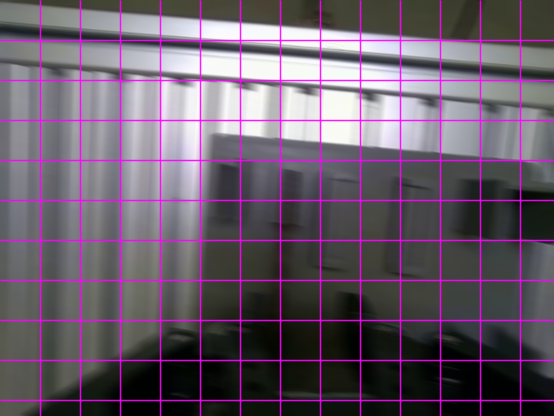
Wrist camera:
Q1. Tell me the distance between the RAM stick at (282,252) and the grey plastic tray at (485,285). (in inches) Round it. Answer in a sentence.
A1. As the crow flies, the RAM stick at (282,252) to the grey plastic tray at (485,285) is 5 in.

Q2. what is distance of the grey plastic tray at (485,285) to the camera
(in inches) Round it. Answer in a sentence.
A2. The estimated depth of the grey plastic tray at (485,285) from the camera is 9 in.

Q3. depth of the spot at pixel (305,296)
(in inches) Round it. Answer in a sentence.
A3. The z-distance from the camera to the spot at pixel (305,296) is 9 in.

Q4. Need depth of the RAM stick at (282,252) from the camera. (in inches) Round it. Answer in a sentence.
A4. The range from the camera to the RAM stick at (282,252) is 8 in.

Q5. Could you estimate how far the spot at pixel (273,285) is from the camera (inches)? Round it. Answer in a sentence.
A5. The scene depth at the spot at pixel (273,285) is 9 in.

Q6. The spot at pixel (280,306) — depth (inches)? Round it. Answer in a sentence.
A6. Along the camera's viewing axis, the spot at pixel (280,306) is 9 in out.

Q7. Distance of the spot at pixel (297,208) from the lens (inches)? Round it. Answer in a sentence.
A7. In this image, the depth of the spot at pixel (297,208) is roughly 8 in.

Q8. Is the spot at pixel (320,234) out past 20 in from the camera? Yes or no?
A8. No.

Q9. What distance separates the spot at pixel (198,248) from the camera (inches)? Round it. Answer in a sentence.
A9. In this image, the depth of the spot at pixel (198,248) is roughly 9 in.

